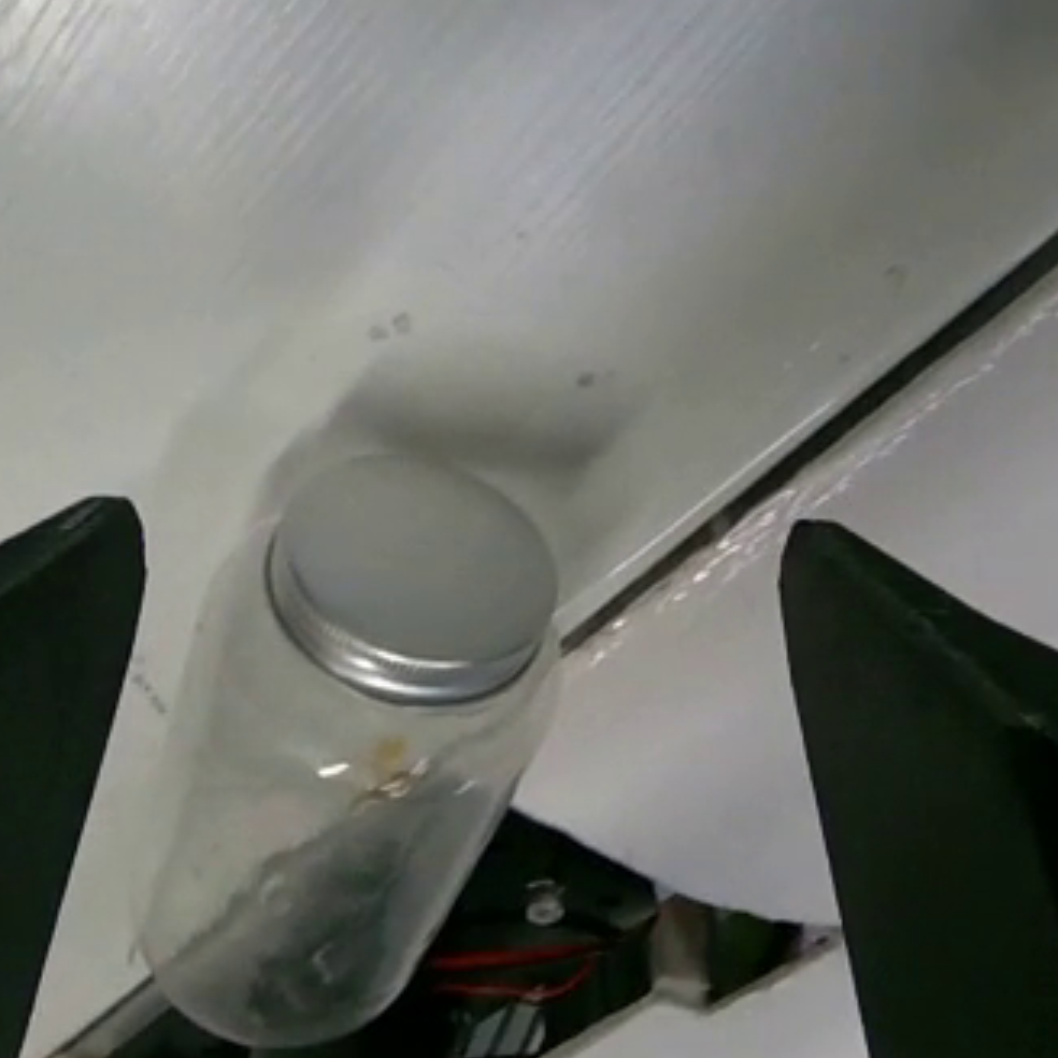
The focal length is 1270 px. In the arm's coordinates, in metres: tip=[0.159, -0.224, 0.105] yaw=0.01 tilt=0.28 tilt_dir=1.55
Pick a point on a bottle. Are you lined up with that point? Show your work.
Bottle: pixel (366, 698)
Where the gripper would land: (471, 184)
Error right in the image ≈ -0.018 m
Error up in the image ≈ -0.068 m
Image right, in the arm's axes = (cos(yaw), sin(yaw)) = (cos(0.01), sin(0.01)) = (1.000, 0.010)
Image up, in the arm's axes = (-sin(yaw), cos(yaw)) = (-0.010, 1.000)
Move = error right * image right + error up * image up = -0.018 * (1.000, 0.010) + (-0.068) * (-0.010, 1.000) = (-0.017, -0.068) m
Goal = tip + move = (0.159, -0.224) + (-0.017, -0.068) = (0.142, -0.292) m
Length of the move = sqrt((-0.017)^2 + (-0.068)^2) = 0.070 m
Lined up (within 0.02 m)? 0.070 >= 0.02, so no
